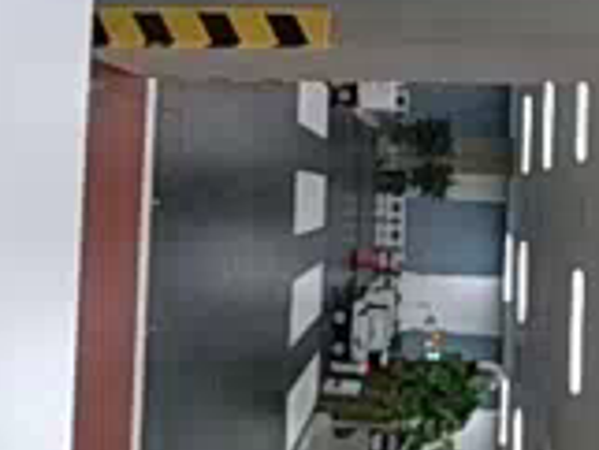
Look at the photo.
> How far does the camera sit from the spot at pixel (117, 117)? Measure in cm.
Depth: 283.1 cm.
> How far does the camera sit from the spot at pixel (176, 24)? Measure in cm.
Depth: 219.0 cm.
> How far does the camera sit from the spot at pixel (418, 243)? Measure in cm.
Depth: 1272.6 cm.
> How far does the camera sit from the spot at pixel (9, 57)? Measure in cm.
Depth: 49.8 cm.
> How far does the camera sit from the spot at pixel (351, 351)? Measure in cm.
Depth: 986.4 cm.
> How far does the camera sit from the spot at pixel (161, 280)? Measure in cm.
Depth: 345.7 cm.
